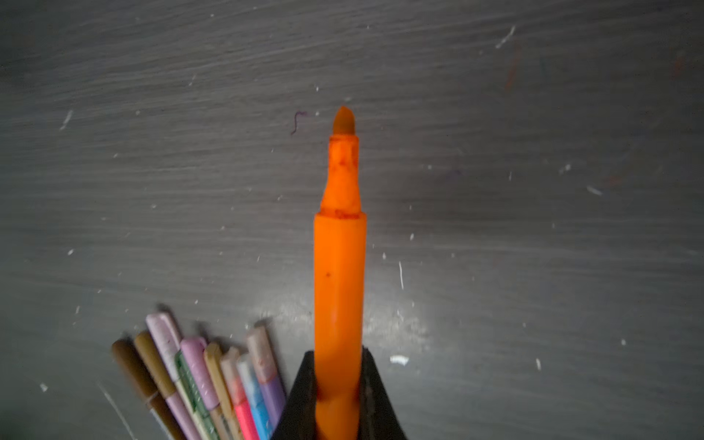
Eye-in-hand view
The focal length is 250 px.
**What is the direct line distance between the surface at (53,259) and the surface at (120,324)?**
about 3.9 inches

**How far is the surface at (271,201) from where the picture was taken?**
about 7.0 inches

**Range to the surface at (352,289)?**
about 2.7 inches

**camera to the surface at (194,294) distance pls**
about 8.2 inches

